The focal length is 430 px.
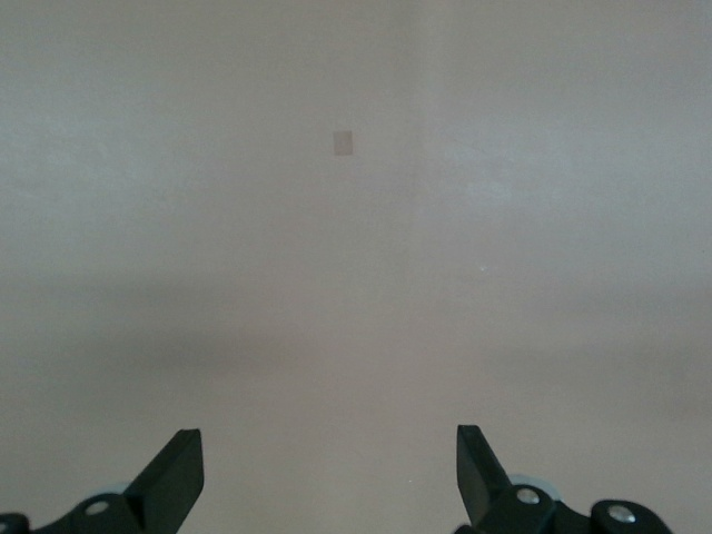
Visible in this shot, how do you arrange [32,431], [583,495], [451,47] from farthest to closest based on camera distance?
[583,495]
[32,431]
[451,47]

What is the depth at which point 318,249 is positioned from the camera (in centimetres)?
56.0

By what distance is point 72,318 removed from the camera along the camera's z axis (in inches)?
21.83

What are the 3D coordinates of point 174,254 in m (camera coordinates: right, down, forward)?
(-0.238, -0.023, 0.551)

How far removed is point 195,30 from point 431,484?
675 mm

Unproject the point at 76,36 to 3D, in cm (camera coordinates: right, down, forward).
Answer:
(-33.7, -28.0, 50.8)

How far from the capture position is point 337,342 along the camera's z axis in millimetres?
579

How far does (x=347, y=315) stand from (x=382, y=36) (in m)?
0.35

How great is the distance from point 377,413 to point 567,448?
0.28m

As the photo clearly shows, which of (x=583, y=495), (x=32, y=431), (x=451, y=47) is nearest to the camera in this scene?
(x=451, y=47)

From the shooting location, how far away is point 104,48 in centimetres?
51.2

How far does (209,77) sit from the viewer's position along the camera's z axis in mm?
524

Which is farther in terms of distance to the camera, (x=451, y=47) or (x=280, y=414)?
(x=280, y=414)

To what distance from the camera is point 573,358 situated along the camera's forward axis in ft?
1.97

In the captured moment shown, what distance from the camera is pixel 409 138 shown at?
1.797 feet

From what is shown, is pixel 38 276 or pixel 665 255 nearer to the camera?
pixel 38 276

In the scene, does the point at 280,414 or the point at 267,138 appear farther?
the point at 280,414

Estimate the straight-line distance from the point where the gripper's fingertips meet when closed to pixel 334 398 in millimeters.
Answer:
440

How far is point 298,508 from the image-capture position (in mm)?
610

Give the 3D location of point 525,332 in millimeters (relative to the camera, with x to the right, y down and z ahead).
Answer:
(229, 83, 592)

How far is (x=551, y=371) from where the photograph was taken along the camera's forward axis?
60.2 centimetres

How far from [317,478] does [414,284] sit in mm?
307

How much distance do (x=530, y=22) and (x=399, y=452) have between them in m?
0.59

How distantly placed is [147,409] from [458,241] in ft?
1.56

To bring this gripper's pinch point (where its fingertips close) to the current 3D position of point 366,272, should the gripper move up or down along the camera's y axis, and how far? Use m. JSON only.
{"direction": "up", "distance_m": 0.062}

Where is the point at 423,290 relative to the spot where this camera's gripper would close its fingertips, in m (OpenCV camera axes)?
(0.095, -0.037, 0.412)

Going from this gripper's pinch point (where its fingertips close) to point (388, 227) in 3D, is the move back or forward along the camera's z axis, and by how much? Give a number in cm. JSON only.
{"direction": "forward", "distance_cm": 39.7}
